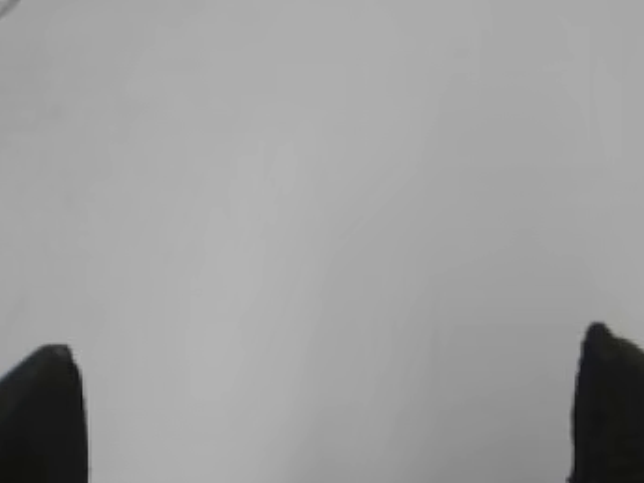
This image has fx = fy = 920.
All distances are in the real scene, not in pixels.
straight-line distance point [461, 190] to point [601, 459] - 11.9 inches
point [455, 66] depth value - 17.7 inches
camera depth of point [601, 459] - 4.3 inches
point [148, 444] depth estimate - 13.6 inches
